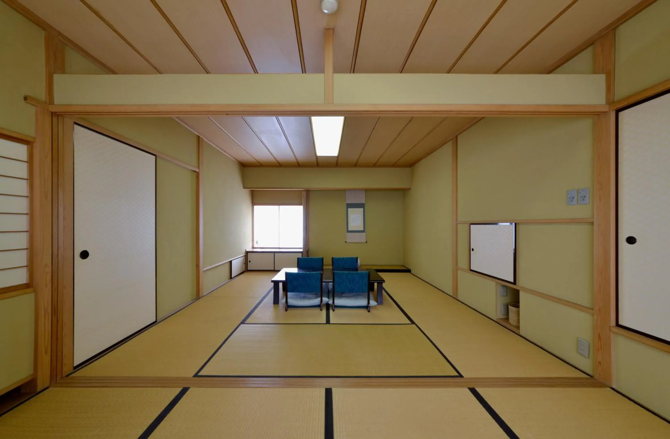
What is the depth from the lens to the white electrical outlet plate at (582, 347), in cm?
216.6
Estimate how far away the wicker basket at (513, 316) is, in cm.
305.1
